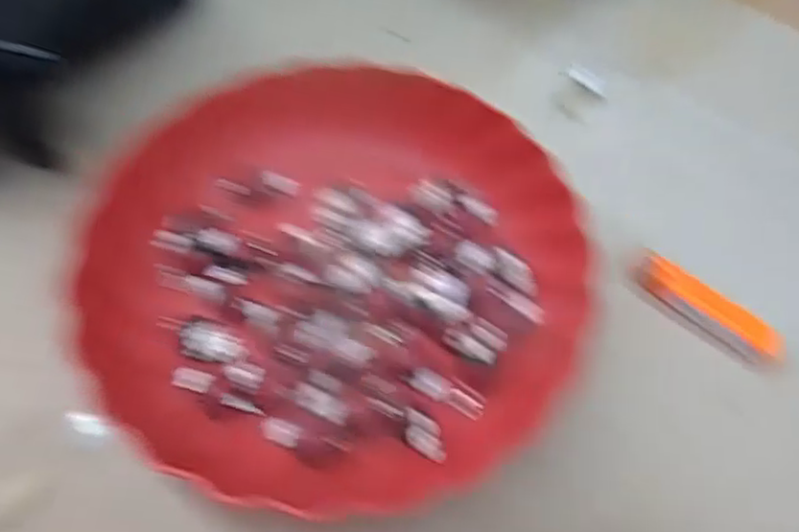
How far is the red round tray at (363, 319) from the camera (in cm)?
34.8
